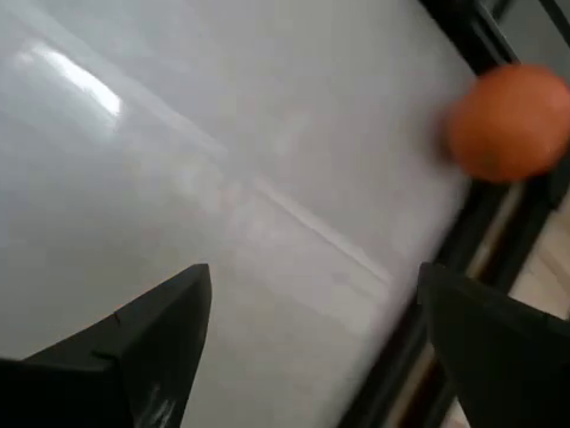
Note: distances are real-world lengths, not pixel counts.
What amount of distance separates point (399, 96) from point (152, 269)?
195 millimetres

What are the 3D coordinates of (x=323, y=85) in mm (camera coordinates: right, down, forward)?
(24, -80, 240)

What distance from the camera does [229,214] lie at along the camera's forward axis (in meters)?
0.222

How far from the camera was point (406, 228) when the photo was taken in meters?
0.277

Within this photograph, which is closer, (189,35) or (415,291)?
(189,35)

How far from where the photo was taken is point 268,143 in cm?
22.8

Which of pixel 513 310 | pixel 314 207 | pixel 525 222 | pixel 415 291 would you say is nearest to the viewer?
pixel 513 310

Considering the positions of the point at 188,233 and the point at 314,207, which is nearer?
the point at 188,233

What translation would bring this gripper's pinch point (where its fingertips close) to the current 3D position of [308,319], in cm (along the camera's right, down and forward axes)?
(0.6, 4.9, 14.0)

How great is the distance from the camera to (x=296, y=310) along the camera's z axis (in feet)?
0.805

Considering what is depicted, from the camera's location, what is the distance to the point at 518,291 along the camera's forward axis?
0.342m

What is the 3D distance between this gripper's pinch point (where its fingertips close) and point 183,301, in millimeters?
40

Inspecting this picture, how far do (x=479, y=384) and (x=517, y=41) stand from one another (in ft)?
6.014

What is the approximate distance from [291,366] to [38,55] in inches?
8.66

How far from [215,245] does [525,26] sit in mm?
1816

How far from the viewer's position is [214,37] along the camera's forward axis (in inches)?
8.25

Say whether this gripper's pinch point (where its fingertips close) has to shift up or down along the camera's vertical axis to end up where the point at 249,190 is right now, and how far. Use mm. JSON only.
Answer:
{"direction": "up", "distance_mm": 32}

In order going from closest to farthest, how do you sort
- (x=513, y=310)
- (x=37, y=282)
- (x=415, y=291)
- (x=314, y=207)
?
(x=513, y=310)
(x=37, y=282)
(x=314, y=207)
(x=415, y=291)

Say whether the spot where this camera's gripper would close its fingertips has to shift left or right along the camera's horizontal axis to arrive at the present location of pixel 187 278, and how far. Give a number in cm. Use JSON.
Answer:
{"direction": "left", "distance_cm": 3.3}

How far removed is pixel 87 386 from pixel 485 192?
309 mm

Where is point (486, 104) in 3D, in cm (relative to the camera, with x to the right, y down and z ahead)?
(12.5, -6.8, 24.1)

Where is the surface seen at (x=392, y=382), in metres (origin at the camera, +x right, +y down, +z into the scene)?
(0.075, 0.118, 0.270)

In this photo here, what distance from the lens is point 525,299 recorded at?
1.138 ft

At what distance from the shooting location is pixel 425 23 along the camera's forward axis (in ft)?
0.886

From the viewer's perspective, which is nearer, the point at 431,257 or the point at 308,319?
the point at 308,319

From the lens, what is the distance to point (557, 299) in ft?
1.211
